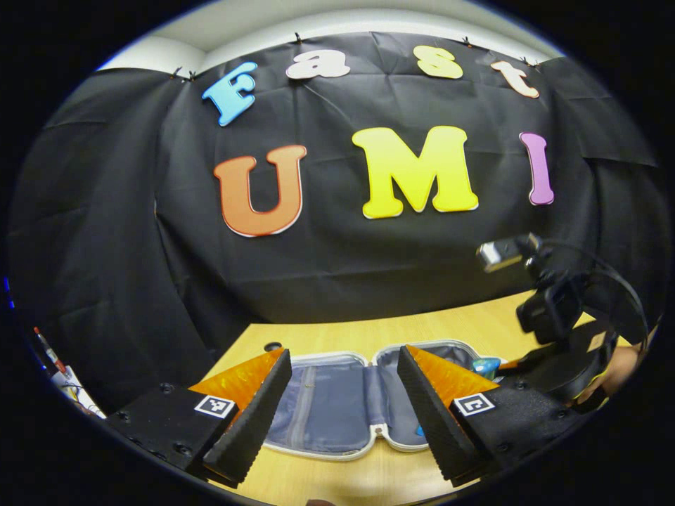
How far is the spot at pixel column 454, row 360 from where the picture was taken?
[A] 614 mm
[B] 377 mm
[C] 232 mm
B
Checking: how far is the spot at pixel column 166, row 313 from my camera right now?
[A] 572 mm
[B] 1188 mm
A
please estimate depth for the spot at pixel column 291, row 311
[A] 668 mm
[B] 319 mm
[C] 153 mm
A
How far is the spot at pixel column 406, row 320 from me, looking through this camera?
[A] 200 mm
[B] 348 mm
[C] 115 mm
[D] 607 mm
D
